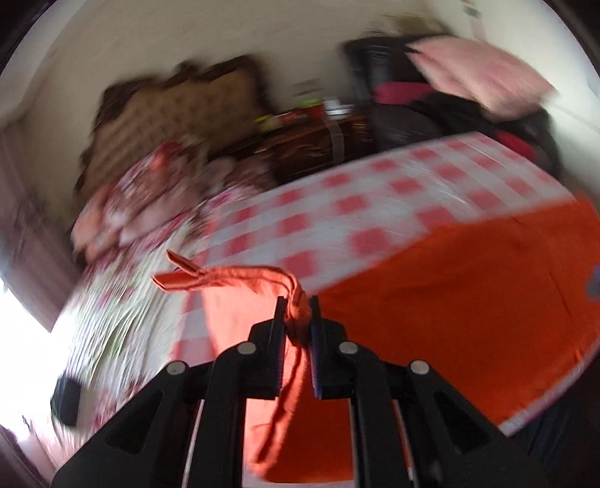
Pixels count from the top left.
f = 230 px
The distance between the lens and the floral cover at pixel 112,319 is 65.1 cm.
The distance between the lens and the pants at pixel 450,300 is 20.7 cm.
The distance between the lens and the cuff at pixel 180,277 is 20.6 cm.
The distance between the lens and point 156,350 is 47.4 cm.
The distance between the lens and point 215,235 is 51.0 cm.
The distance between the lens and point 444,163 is 40.5 cm.
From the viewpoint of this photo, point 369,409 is 5.0 cm away.
